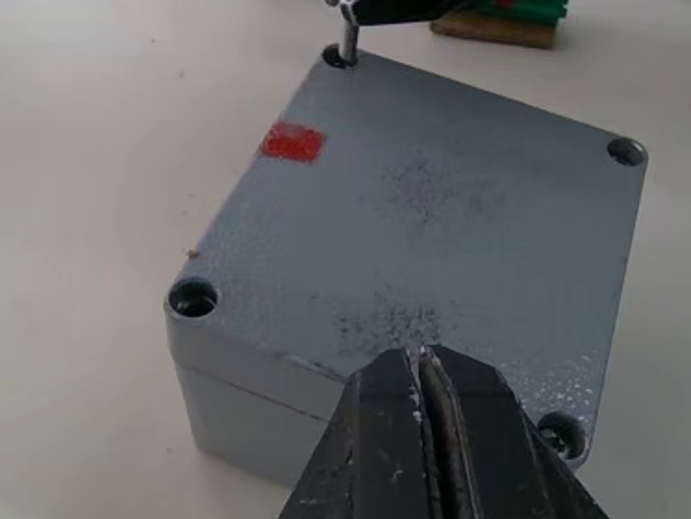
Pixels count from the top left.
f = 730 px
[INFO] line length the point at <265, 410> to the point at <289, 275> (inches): 1
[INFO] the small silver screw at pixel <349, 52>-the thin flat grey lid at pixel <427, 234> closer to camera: thin flat grey lid
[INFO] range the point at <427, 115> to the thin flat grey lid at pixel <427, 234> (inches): 1
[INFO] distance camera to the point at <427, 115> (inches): 5
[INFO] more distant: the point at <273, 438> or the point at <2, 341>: point at <2, 341>
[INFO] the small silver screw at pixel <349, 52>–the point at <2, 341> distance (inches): 4
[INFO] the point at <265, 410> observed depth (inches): 5
